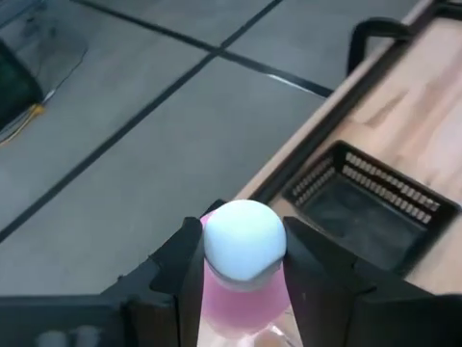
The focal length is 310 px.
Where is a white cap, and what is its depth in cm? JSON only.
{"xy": [244, 234], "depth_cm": 9.5}
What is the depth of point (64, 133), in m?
2.102
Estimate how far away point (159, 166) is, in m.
1.689
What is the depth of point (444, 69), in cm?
48.7
